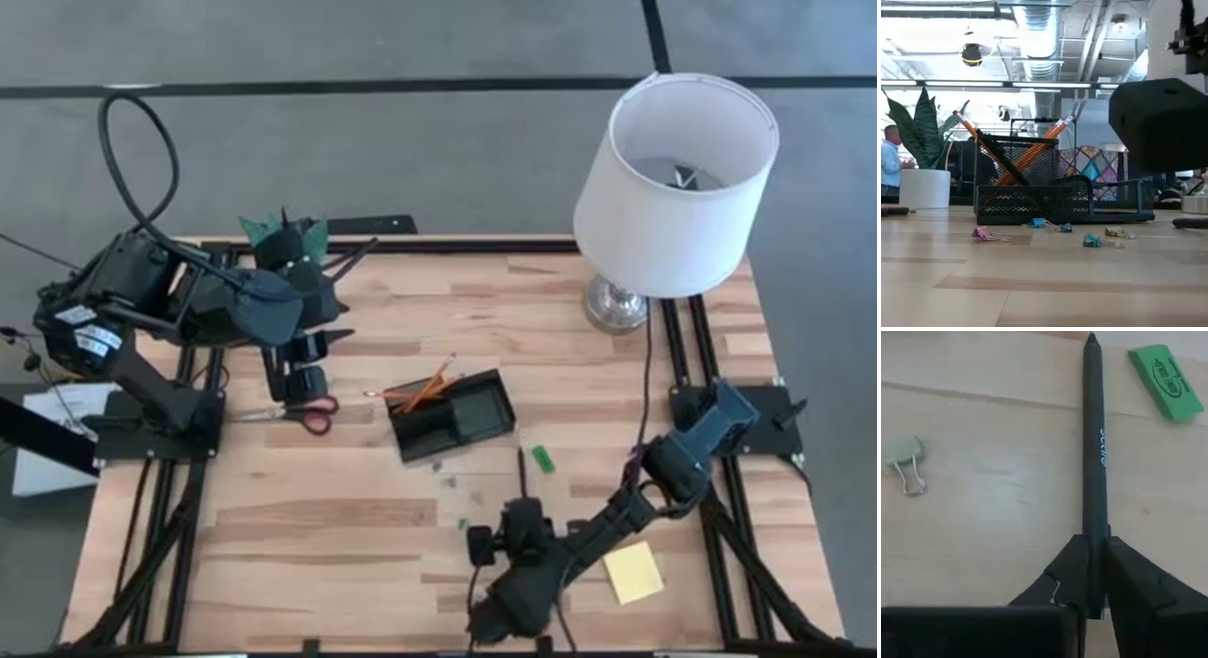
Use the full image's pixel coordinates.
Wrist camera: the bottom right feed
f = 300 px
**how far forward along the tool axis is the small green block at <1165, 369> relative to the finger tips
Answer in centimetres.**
7.3

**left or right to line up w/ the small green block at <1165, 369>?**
right

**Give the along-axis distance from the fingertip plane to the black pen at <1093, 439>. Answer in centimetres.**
3.9

